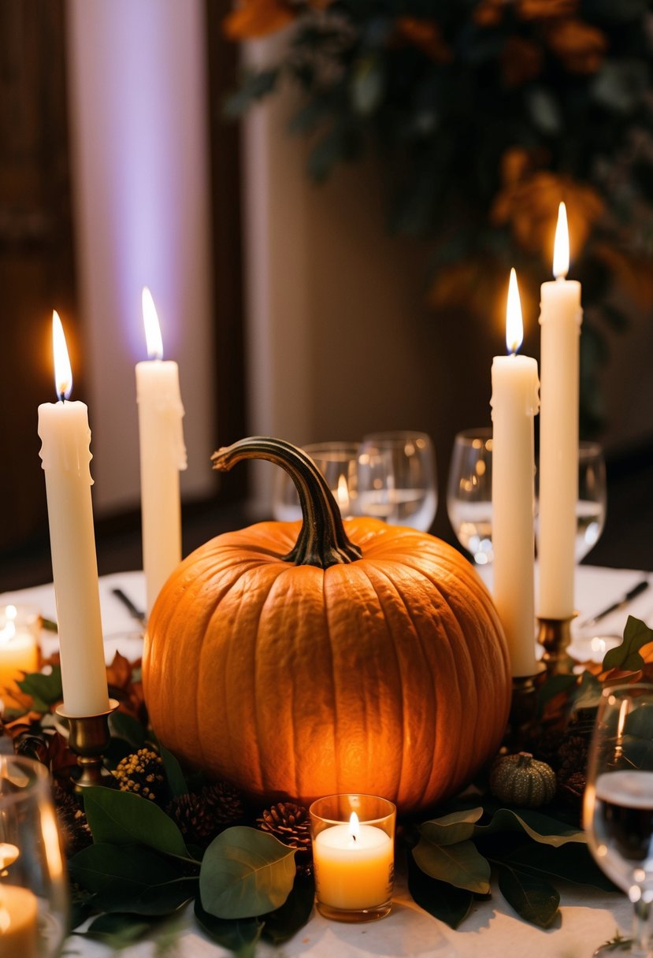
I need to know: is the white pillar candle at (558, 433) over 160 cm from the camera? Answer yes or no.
No.

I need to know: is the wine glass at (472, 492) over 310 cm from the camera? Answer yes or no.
No.

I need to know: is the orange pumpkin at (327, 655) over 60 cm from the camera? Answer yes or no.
Yes.

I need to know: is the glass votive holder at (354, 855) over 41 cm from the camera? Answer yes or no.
Yes.

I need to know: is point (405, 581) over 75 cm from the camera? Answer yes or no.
Yes.

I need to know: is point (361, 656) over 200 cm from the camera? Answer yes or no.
No.

